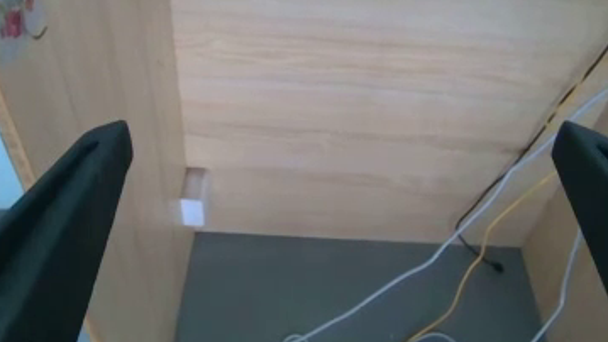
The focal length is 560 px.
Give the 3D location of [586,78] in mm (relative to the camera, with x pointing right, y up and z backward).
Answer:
(470, 151, -959)

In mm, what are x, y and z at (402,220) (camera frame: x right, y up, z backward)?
(211, -114, -1239)

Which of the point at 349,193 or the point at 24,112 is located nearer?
the point at 24,112

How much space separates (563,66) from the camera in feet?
3.101

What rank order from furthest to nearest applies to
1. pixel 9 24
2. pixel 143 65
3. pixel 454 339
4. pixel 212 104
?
pixel 454 339 → pixel 212 104 → pixel 143 65 → pixel 9 24

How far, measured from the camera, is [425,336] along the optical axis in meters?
1.144

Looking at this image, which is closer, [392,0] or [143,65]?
[143,65]

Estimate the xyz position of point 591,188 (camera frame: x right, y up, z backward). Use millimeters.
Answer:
(60, -4, -120)

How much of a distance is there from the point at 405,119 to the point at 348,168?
6.21 inches

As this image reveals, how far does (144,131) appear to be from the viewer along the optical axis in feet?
2.348

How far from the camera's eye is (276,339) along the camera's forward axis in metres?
1.117

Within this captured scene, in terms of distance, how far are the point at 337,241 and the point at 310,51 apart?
19.28 inches

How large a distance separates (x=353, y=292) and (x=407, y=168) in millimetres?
282

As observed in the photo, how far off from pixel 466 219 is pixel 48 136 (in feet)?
3.287

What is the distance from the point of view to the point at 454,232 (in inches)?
49.71

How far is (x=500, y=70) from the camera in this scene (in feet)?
3.123

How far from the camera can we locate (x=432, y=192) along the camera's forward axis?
3.844 ft

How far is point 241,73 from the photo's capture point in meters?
0.951

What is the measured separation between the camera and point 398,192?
117.1cm

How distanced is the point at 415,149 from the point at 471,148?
0.104 meters

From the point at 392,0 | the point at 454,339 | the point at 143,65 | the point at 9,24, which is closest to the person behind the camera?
the point at 9,24

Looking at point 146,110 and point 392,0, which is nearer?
point 146,110

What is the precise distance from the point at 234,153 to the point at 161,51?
0.328 meters
